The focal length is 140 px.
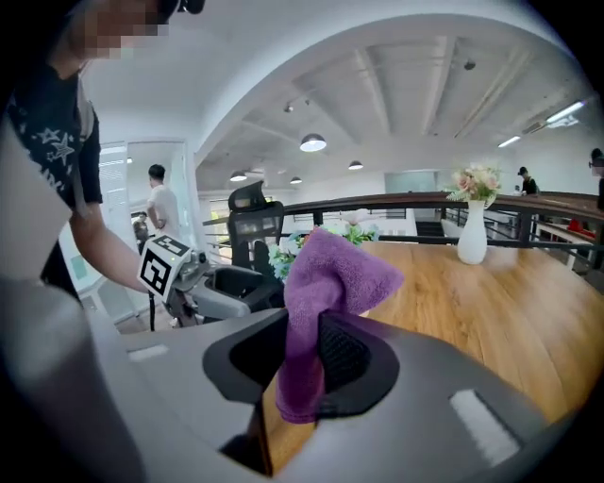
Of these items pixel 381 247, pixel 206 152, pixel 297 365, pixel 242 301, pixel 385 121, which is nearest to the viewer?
pixel 297 365

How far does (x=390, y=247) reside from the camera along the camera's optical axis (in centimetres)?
57.4

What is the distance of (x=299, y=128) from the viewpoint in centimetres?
380.3

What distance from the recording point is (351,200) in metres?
0.793

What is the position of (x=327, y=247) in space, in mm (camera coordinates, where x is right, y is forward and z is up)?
(16, 102, -7)

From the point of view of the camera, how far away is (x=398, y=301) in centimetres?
26.3

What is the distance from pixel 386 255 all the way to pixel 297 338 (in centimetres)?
52.4

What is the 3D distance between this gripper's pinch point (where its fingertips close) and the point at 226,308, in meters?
0.116

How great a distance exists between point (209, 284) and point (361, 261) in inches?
8.17

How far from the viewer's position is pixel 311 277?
0.101 m

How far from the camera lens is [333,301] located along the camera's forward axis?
9.9cm

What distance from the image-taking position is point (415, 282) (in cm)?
30.9

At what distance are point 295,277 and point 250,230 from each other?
34.09 inches

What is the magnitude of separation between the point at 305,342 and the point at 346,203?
2.651 ft

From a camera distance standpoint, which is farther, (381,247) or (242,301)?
(381,247)

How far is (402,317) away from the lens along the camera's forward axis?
0.720 ft

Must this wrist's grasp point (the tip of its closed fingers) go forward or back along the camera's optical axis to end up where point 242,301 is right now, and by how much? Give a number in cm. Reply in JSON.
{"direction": "forward", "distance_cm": 6.6}

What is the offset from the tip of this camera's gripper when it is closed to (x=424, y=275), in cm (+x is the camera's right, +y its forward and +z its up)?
(34.1, 21.9, -5.3)

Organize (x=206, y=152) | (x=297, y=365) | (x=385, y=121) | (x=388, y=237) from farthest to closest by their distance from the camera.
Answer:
(x=385, y=121) → (x=206, y=152) → (x=388, y=237) → (x=297, y=365)

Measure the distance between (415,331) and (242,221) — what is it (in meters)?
1.005

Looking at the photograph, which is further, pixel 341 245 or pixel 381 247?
pixel 381 247

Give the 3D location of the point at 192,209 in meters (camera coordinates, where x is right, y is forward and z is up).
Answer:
(-1.750, 1.859, 0.441)

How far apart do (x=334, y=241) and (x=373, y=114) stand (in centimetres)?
530.6

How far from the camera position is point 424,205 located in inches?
22.72

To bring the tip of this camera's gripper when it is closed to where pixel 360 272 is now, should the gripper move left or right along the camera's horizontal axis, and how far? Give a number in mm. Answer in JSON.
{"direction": "right", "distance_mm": 47}

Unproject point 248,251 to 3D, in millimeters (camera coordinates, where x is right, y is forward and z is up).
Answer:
(-376, 903, -88)

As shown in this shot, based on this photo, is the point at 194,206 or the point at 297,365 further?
the point at 194,206
